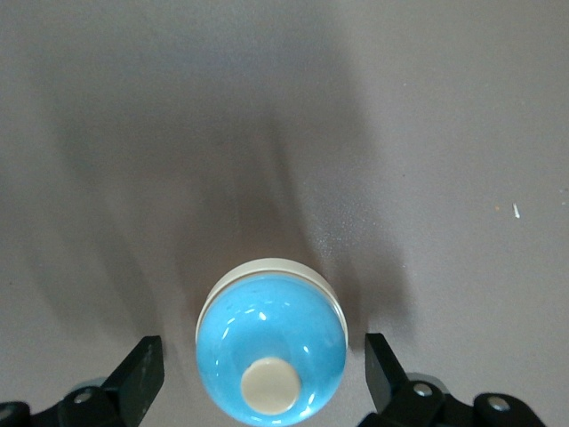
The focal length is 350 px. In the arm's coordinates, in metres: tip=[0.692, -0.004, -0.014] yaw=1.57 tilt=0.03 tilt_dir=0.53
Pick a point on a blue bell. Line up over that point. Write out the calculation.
Blue bell: pixel (272, 347)
Spot straight below the gripper: (264, 340)
Gap right in the picture ≈ 0.005 m
Gap up in the picture ≈ 0.025 m, after correcting for the viewing angle (in raw pixels, the point is below the landing spot)
Picture right, in the arm's axes = (cos(yaw), sin(yaw)) = (cos(1.57), sin(1.57)) = (0.001, 1.000)
Picture up, in the arm's axes = (-sin(yaw), cos(yaw)) = (-1.000, 0.001)
Move = gap right · picture right + gap up · picture up = 0.005 · (0.001, 1.000) + 0.025 · (-1.000, 0.001) = (-0.025, 0.005) m
Target = tip + move = (0.692, -0.004) + (-0.025, 0.005) = (0.667, 0.001) m
Length of the move = √((-0.025)² + 0.005²) = 0.025 m
Already lined up (within 0.02 m)? 0.025 ≥ 0.02, so no
